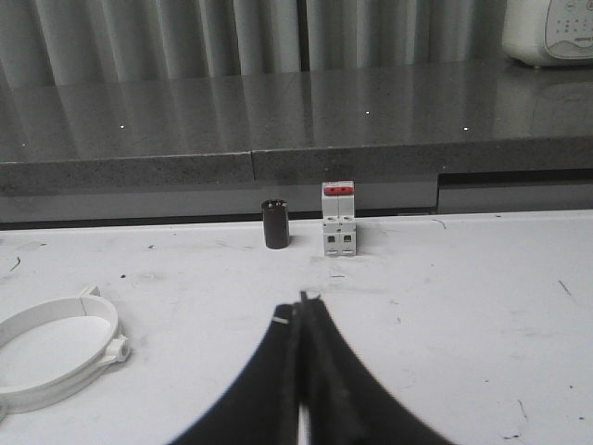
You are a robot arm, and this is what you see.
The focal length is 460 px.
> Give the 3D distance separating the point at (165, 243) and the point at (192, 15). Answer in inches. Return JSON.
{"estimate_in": 31.3}
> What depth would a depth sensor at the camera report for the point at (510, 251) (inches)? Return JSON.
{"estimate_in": 19.2}
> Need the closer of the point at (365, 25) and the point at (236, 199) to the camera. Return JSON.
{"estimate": "point at (236, 199)"}
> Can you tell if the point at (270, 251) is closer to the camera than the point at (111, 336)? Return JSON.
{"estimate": false}
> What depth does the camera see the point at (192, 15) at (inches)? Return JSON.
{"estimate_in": 45.3}
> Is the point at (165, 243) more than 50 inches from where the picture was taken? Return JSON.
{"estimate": false}
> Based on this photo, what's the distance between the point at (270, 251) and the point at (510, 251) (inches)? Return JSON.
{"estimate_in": 10.3}
